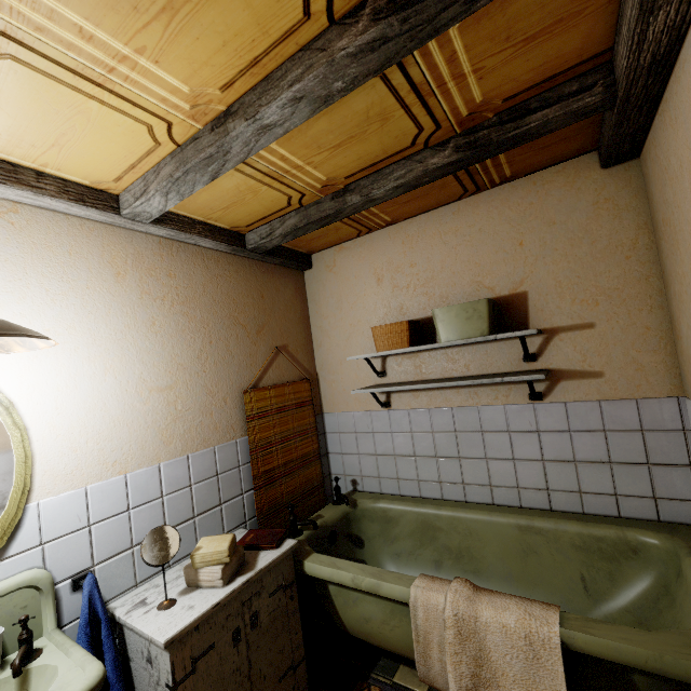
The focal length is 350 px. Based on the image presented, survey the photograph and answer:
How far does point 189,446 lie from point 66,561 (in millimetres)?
716

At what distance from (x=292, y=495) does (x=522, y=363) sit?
1.93 m

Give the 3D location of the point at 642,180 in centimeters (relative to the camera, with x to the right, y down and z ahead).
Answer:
(166, -92, 192)

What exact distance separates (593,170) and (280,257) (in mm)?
2181

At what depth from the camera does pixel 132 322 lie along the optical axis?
1.91m

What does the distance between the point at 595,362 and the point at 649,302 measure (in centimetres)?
42

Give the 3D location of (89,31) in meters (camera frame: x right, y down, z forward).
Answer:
(-0.74, -0.91, 1.00)

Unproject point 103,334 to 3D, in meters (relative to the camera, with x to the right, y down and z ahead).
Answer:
(-1.25, -0.06, 1.78)

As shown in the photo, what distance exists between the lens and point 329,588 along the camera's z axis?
205 cm

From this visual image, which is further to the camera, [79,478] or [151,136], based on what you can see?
[79,478]

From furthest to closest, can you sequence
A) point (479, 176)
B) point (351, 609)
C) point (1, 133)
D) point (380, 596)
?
1. point (479, 176)
2. point (351, 609)
3. point (380, 596)
4. point (1, 133)

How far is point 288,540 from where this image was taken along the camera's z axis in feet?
6.66

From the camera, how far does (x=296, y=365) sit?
9.78 feet

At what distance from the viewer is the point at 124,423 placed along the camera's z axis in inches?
71.1

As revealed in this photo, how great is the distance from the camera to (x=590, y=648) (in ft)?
4.07

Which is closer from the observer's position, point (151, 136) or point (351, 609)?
point (151, 136)

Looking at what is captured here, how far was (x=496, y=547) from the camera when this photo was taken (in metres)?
2.24

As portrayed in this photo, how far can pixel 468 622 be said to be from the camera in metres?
1.44

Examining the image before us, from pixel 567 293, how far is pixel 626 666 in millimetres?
1766

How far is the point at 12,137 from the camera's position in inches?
53.4

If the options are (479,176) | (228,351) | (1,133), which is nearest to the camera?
(1,133)

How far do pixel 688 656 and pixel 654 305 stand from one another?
1580mm

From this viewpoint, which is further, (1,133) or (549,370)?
(549,370)
